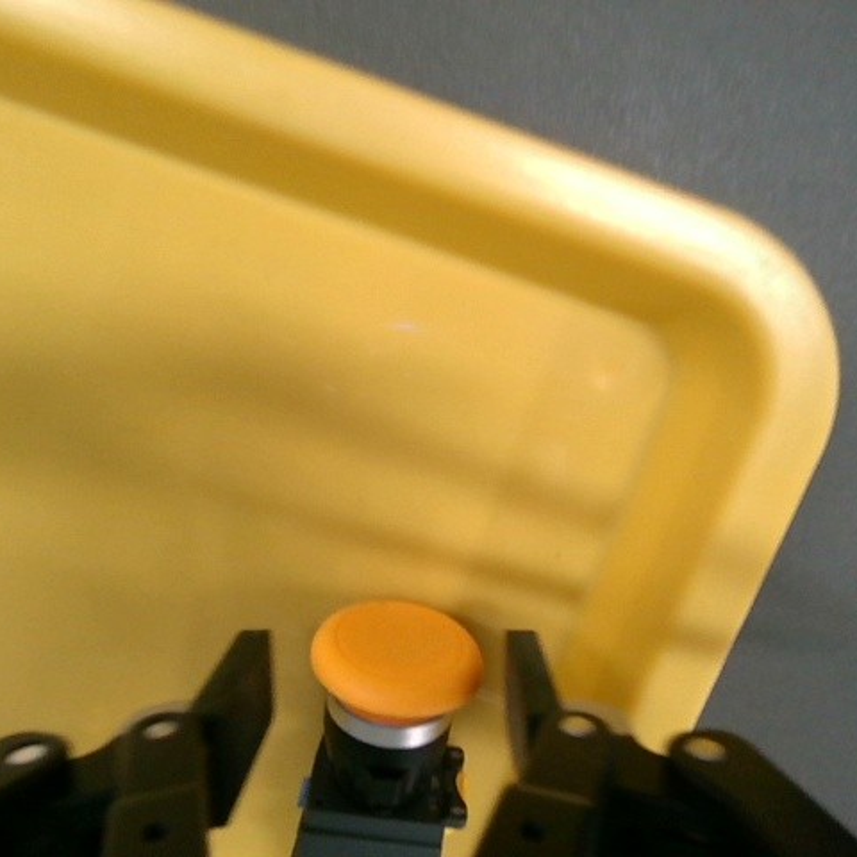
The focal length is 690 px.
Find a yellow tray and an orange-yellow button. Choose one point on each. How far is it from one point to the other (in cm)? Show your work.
Yellow tray: pixel (231, 334), depth ≈ 16.2 cm
Orange-yellow button: pixel (399, 661), depth ≈ 14.9 cm
Gap across the image ≈ 8.3 cm
Depth gap = 16.2 − 14.9 = 1.3 cm
Distance = √(gap across the image² + depth gap²) = √(8.3² + 1.3²) = 8.4 cm
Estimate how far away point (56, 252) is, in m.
0.16
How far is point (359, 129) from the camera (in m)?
0.14
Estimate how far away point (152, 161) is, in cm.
15.4
